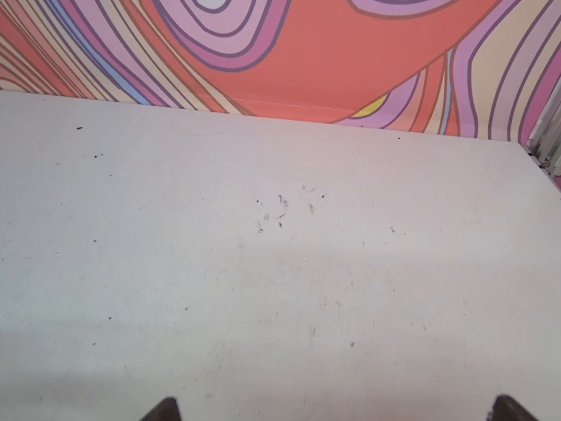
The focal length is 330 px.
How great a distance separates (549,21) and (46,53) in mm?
601

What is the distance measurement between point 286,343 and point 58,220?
0.202 meters

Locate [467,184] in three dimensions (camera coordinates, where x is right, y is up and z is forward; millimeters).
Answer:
(200, 26, 325)

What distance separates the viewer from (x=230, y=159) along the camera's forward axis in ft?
1.148

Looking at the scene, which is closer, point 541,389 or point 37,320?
point 541,389

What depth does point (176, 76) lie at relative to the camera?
449 millimetres

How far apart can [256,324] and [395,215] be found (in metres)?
0.157

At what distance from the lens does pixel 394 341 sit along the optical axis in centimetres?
19.8

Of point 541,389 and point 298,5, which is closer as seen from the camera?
point 541,389

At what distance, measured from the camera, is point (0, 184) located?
313 millimetres

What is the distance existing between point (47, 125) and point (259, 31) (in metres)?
0.246

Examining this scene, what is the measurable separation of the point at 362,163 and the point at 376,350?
0.672 feet

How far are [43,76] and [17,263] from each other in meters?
0.314

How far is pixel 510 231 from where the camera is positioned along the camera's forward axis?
0.272m

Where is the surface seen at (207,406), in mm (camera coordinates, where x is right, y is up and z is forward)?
(-37, -96, 175)

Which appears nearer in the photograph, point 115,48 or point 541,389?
point 541,389

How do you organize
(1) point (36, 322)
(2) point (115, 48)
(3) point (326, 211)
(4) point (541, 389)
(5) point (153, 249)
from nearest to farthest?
(4) point (541, 389) → (1) point (36, 322) → (5) point (153, 249) → (3) point (326, 211) → (2) point (115, 48)

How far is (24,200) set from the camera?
298 mm

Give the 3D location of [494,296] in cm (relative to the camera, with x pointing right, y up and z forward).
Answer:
(16.0, -6.1, 22.1)

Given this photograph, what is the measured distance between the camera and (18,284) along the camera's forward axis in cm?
23.6

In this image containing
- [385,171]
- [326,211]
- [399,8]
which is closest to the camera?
[326,211]

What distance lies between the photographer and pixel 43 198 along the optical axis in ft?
0.986

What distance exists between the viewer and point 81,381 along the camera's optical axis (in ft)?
0.617
